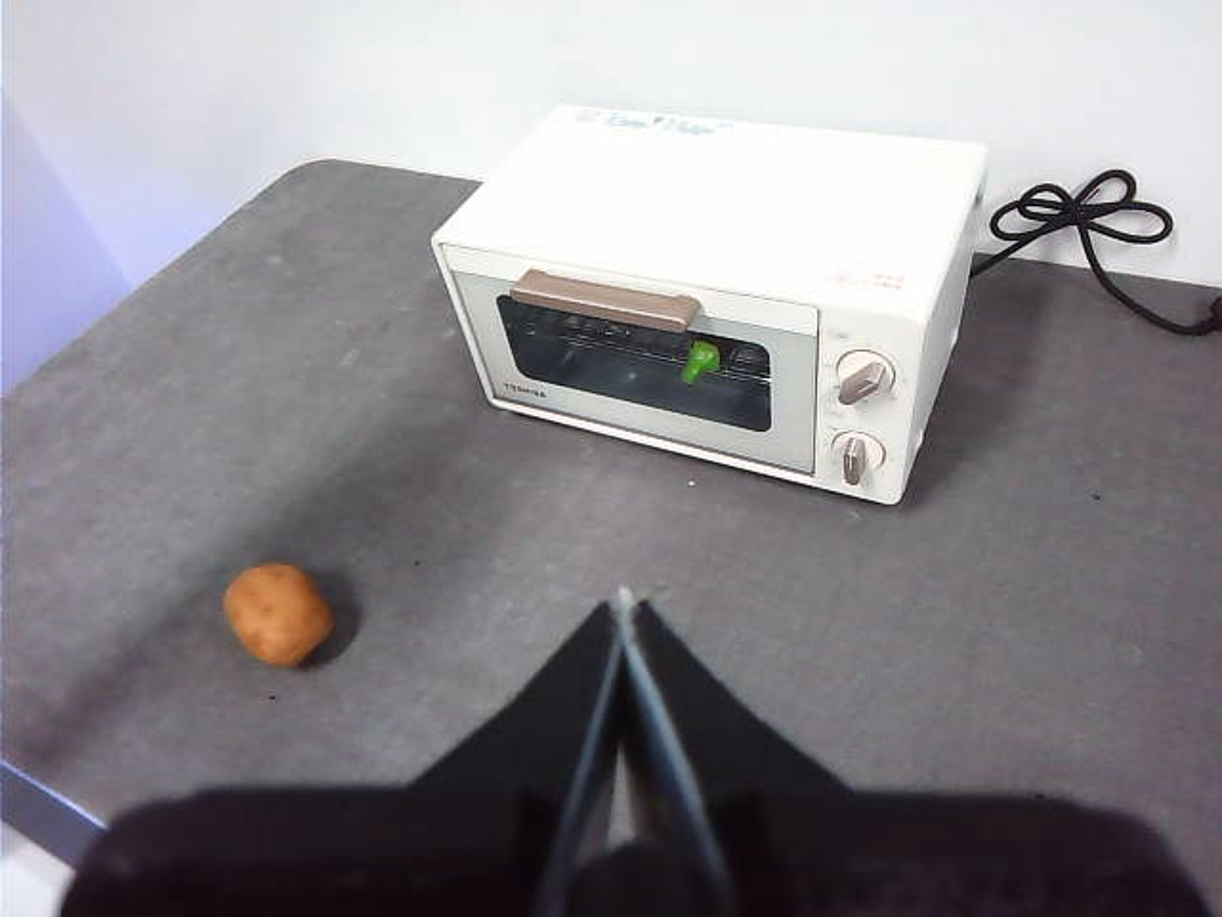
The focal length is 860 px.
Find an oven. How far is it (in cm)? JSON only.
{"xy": [716, 298], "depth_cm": 56.2}
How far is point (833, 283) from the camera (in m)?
0.539
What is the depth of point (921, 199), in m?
0.587
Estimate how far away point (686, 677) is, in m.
0.103
